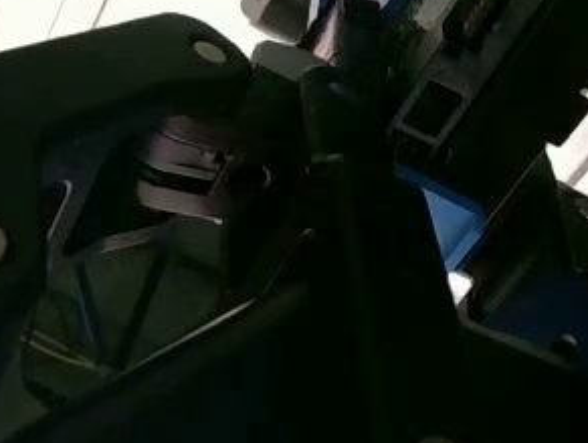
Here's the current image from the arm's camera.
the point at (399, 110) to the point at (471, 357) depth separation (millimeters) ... 27
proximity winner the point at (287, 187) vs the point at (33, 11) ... point at (287, 187)
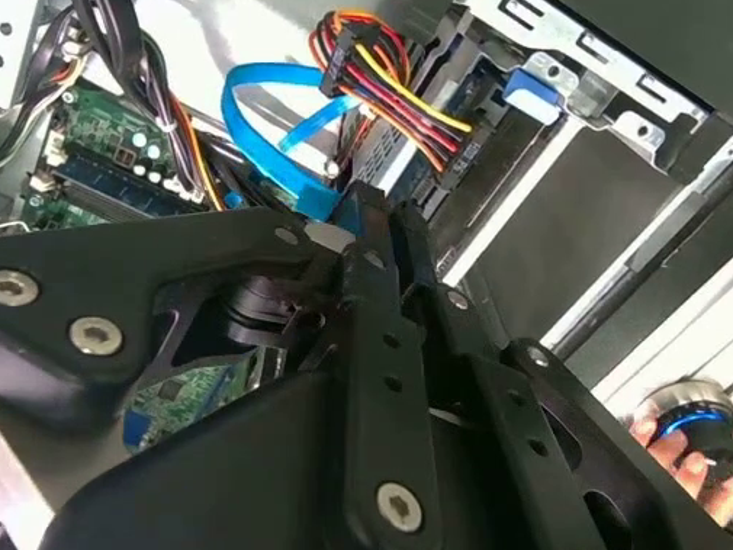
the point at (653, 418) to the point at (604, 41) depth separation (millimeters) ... 298
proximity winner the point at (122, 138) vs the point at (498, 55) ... point at (498, 55)
